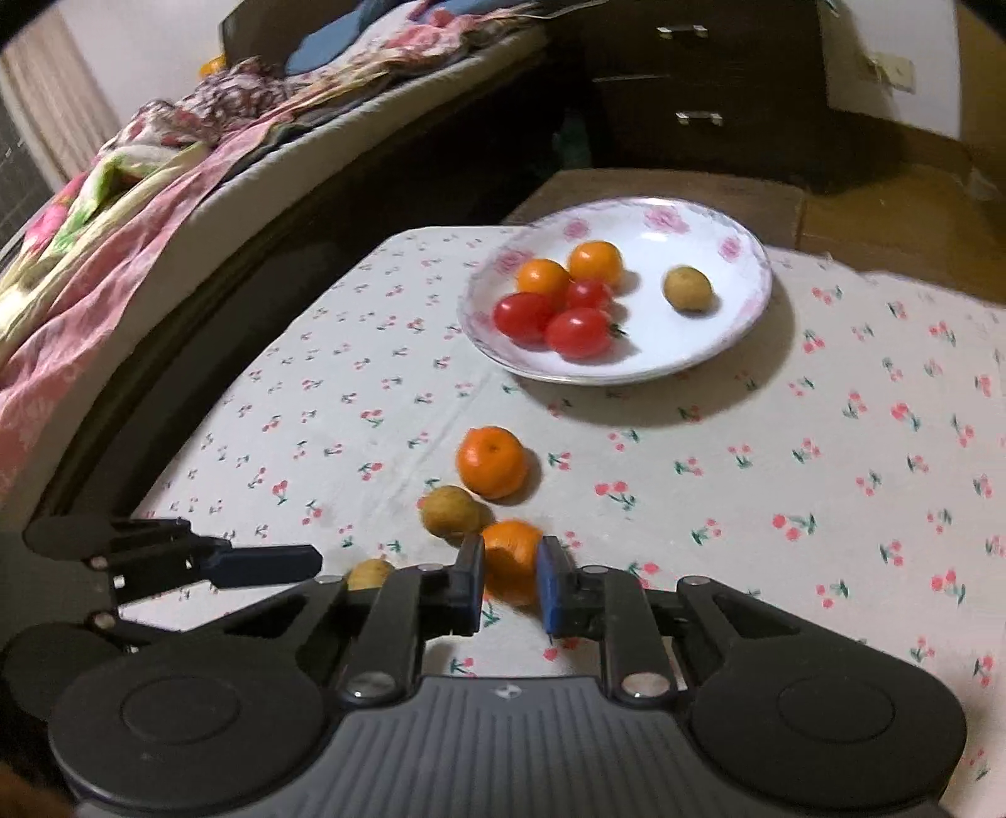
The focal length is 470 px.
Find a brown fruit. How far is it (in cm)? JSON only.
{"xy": [450, 511], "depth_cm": 20.2}
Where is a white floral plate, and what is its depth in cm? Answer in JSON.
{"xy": [724, 340], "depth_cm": 19.4}
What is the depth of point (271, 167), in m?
0.381
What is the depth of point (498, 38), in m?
0.622
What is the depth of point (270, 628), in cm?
7.2
